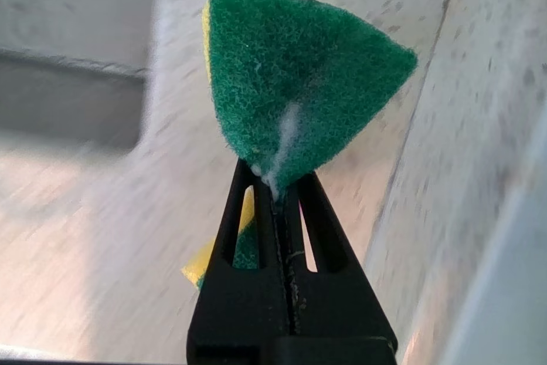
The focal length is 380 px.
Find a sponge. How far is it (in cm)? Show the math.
Position in the image: (306, 70)
Endpoints: (221, 128), (340, 9)
Span in the image = √((340 - 221)² + (128 - 9)²) = 168 px
True span ≈ 4.4 cm
Distance = focal length × true span / span in the image = 380 × 4.4 / 168 = 10.0 cm
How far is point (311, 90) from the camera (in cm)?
10.3
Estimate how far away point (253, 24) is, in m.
0.098
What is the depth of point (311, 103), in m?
0.103
